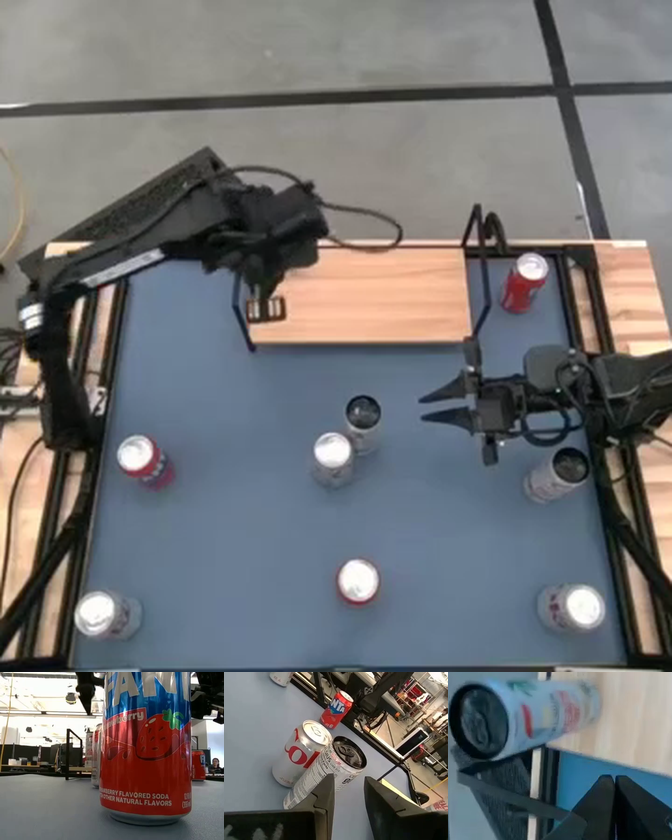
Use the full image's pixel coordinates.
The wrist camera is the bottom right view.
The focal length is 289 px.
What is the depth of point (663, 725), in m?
0.288
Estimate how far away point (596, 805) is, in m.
0.079
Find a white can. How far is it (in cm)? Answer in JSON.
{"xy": [522, 719], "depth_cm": 18.1}
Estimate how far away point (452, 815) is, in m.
1.732
